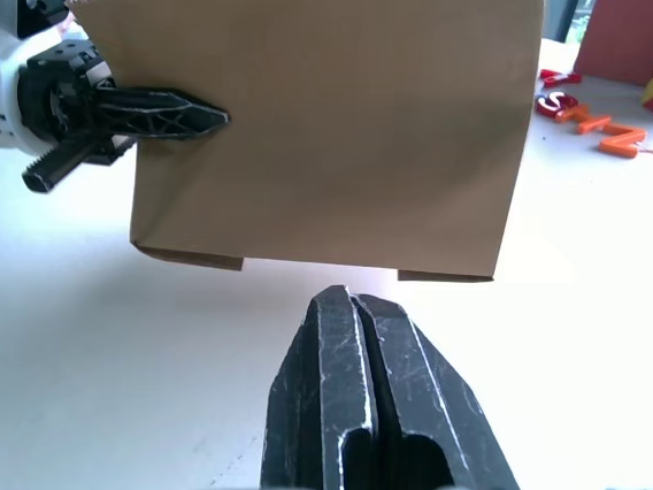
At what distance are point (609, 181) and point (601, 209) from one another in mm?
49

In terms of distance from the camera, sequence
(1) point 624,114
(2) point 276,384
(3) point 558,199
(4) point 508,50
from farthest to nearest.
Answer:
(1) point 624,114, (3) point 558,199, (4) point 508,50, (2) point 276,384

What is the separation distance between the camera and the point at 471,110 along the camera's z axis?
21.4 centimetres

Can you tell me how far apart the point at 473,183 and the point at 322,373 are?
18.7 cm

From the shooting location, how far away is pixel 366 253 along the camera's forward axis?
0.827 ft

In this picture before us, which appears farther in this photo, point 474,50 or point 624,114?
point 624,114

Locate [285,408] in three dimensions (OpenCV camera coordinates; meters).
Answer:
(-0.006, 0.023, 0.062)

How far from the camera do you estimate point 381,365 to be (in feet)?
0.222

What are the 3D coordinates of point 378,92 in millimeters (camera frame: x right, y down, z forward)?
(24, -71, 212)

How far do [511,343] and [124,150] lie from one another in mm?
249

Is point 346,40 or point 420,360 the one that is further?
point 346,40

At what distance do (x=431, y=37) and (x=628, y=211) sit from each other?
245mm

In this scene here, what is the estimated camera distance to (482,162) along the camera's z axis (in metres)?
0.224

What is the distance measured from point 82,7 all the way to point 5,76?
66mm

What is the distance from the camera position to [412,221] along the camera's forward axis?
0.242 metres

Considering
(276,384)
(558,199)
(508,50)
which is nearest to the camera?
(276,384)

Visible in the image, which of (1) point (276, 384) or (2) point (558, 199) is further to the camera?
(2) point (558, 199)

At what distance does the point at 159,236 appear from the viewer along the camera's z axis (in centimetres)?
26.3

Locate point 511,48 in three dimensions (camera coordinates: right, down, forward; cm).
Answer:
(8.1, -8.6, 20.1)

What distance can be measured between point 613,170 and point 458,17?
0.276 meters

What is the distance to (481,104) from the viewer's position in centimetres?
21.2

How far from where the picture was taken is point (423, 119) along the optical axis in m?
0.216

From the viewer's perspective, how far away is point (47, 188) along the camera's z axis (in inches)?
8.14
